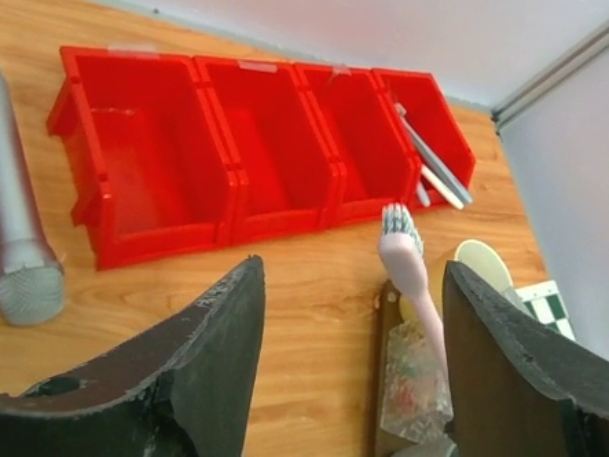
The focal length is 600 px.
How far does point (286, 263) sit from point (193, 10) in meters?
0.326

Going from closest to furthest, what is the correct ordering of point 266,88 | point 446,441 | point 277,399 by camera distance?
point 446,441 < point 277,399 < point 266,88

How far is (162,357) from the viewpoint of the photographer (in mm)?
89

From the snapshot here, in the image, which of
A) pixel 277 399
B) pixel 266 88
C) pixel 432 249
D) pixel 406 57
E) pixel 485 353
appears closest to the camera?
pixel 485 353

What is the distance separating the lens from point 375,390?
0.609 meters

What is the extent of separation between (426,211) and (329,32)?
10.71 inches

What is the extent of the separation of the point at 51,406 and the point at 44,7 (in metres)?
0.634

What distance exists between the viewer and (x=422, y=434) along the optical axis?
54.0 centimetres

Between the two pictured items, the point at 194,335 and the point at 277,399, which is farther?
the point at 277,399

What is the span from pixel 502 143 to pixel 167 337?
1.030m

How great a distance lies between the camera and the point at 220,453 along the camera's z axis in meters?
0.101

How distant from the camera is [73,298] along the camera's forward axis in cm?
49.5

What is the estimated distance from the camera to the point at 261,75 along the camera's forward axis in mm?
620

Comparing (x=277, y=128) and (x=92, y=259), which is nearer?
(x=92, y=259)

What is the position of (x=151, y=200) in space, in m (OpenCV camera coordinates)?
(-0.141, -0.027, 0.568)

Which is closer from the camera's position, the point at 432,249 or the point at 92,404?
the point at 92,404

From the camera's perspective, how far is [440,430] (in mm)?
526

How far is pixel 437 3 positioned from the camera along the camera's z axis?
30.26 inches

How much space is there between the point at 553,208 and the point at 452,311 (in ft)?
3.002

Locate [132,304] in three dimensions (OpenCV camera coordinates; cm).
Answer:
(-14.3, 6.4, 51.9)

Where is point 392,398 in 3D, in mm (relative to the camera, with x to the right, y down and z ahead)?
(85, 161, 567)

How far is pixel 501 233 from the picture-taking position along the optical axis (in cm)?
85.5

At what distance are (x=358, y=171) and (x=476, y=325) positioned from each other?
25.43 inches
